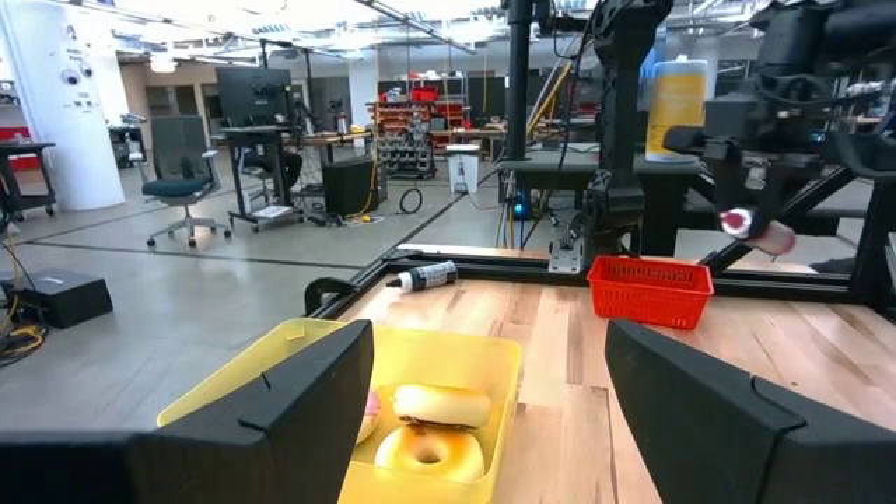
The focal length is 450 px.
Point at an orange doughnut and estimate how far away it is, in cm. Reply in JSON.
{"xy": [437, 452], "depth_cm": 34.5}
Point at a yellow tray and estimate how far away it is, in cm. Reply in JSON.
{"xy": [427, 357], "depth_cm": 46.4}
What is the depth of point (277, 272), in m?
3.330
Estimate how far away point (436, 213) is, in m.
4.862
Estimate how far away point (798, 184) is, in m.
0.414
